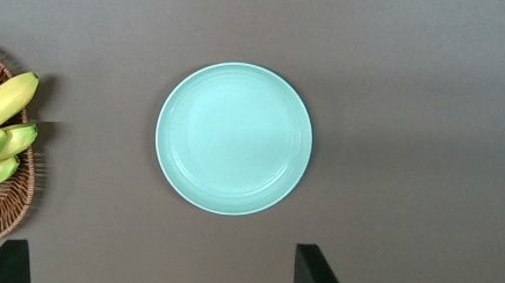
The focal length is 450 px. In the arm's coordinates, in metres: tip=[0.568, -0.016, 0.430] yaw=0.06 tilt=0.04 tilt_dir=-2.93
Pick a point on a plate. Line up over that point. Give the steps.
Plate: pixel (232, 139)
Going straight down, the gripper lands at: (198, 115)
Gap right in the picture ≈ 0.045 m
Gap up in the picture ≈ -0.033 m
Picture right, in the arm's axes = (cos(yaw), sin(yaw)) = (cos(0.06), sin(0.06)) = (0.998, 0.060)
Picture up, in the arm's axes = (-sin(yaw), cos(yaw)) = (-0.060, 0.998)
Move = gap right · picture right + gap up · picture up = 0.045 · (0.998, 0.060) + (-0.033) · (-0.060, 0.998) = (0.047, -0.030) m
New position = tip + move = (0.568, -0.016) + (0.047, -0.030) = (0.615, -0.046) m
Length of the move = √(0.047² + (-0.030)²) = 0.056 m
Lined up before moving (within 0.02 m)? 0.056 ≥ 0.02, so no
